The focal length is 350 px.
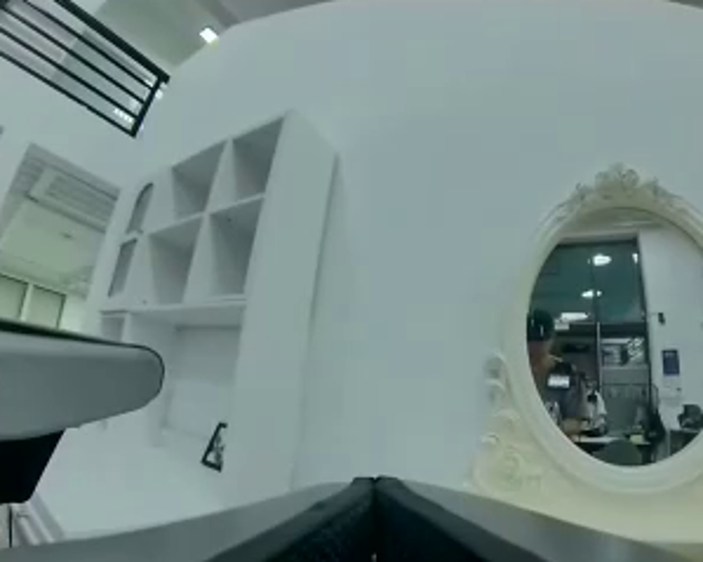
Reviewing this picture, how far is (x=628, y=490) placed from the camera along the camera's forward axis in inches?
19.45

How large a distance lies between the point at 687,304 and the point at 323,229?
1.029 metres

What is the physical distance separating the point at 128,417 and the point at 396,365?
105.4 cm

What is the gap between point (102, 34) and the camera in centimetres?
236.2

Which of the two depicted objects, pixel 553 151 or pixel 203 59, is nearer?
pixel 553 151

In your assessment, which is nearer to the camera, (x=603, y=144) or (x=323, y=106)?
(x=603, y=144)

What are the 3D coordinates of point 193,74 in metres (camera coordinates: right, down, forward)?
(-1.300, -1.707, 2.622)

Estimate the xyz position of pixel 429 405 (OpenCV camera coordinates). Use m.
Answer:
(0.184, 0.296, 0.800)

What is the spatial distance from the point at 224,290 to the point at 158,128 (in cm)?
218.5

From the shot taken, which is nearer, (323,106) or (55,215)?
(323,106)

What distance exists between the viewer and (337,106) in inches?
54.43

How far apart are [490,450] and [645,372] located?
36.9 cm

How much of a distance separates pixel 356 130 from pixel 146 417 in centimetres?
135.7

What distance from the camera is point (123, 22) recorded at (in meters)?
3.203

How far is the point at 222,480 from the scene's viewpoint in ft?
2.433

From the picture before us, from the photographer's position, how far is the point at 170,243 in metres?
1.384

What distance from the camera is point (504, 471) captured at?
628 millimetres

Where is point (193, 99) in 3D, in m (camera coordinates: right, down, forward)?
(-1.131, -1.302, 2.330)

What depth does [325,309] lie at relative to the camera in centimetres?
105.8

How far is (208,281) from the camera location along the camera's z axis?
3.595ft

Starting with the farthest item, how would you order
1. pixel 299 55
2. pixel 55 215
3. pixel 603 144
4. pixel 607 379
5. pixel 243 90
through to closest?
pixel 55 215 > pixel 243 90 > pixel 299 55 > pixel 603 144 > pixel 607 379

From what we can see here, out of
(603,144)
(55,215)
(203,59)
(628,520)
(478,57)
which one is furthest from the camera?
(55,215)

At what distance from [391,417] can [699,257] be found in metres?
0.822
